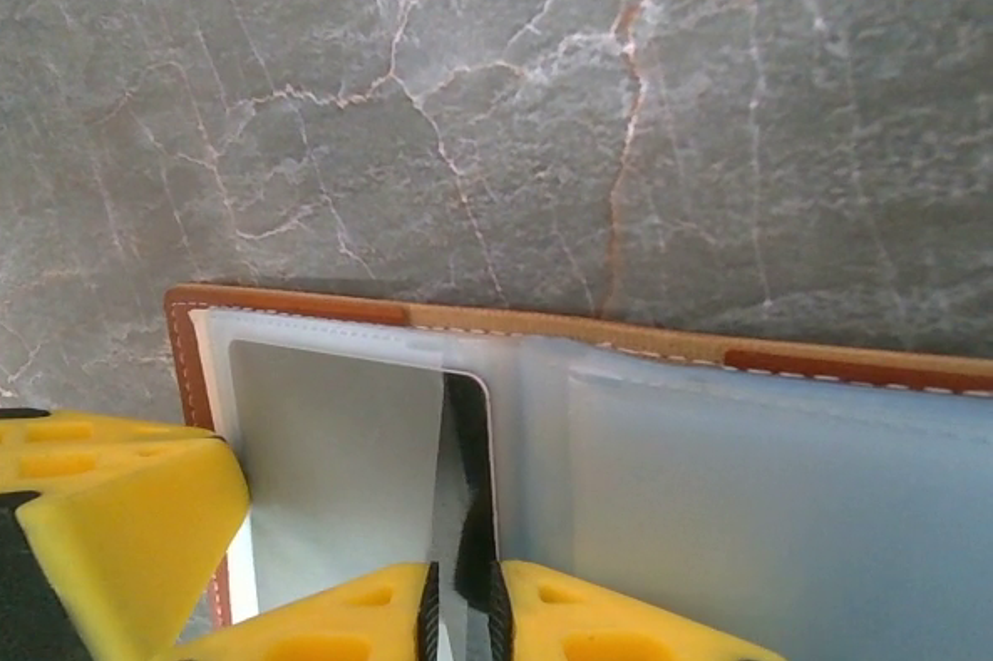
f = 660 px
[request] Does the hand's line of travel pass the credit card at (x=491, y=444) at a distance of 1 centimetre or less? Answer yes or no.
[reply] No.
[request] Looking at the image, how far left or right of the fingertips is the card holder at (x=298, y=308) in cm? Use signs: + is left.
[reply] 2.8
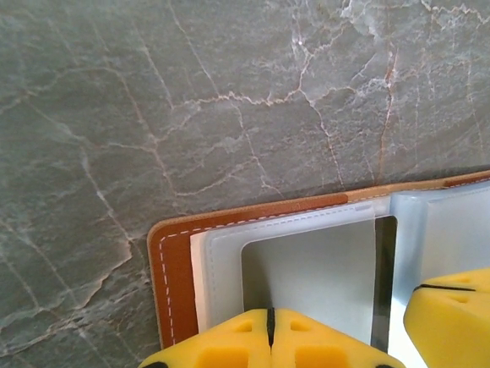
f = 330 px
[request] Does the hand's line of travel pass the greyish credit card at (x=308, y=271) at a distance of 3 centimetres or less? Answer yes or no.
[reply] Yes.
